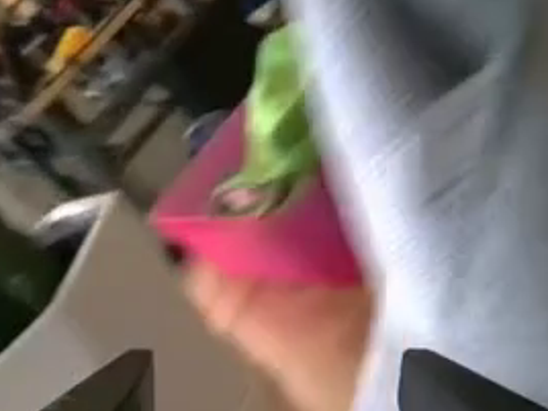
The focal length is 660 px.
I want to know how far pixel 262,168 is from the camera. 0.438 m.
Estimate the distance from the camera to pixel 86,336. 0.256 m.
Between pixel 23,350 and pixel 301,344, which is at greater depth? Pixel 301,344.
Pixel 17,101 is how far from the camera? 3.590 m.
Of pixel 21,27 and pixel 436,379, which has the smaller depth? Pixel 436,379.
How far would I have to move to get from pixel 436,379 to pixel 23,350 in a straight line? 0.197 m.
